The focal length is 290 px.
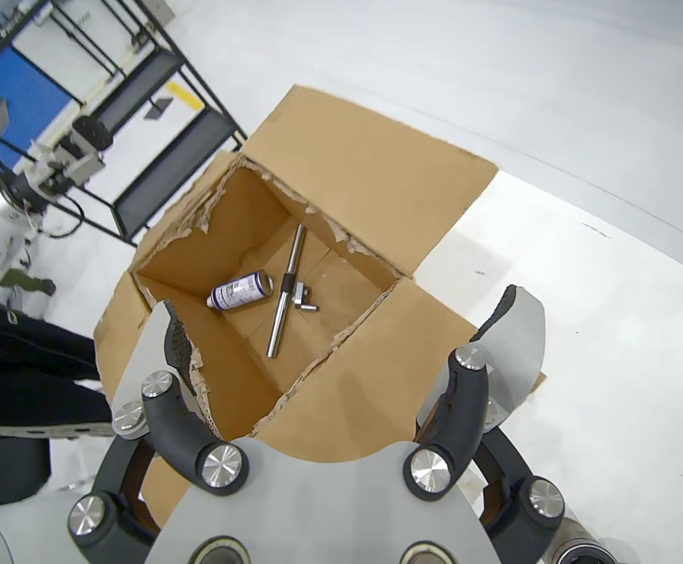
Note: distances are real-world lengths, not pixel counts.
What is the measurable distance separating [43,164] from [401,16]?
7.346ft

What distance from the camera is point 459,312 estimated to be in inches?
14.56

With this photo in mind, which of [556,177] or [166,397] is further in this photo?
[556,177]

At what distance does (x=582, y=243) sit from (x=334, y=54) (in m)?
2.128

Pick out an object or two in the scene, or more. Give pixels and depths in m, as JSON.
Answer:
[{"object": "white desk", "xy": [596, 255], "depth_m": 0.334}]

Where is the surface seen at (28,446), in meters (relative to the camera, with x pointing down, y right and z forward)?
(0.532, -1.014, 0.838)

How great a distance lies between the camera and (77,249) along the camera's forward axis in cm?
197.8

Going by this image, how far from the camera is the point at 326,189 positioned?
0.979 feet

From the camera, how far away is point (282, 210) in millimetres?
493

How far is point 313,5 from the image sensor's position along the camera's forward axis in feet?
7.162

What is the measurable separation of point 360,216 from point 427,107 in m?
1.456

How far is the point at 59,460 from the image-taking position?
128.9 centimetres

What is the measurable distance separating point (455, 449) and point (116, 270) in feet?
7.213

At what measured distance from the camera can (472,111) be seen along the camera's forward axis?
1.303 metres

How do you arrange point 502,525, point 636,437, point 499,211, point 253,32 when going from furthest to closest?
point 253,32 > point 499,211 > point 636,437 > point 502,525

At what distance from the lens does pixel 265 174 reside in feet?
1.204

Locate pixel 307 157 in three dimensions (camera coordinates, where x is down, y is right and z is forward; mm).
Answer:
(-142, -43, 325)

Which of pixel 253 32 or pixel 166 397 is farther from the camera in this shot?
pixel 253 32
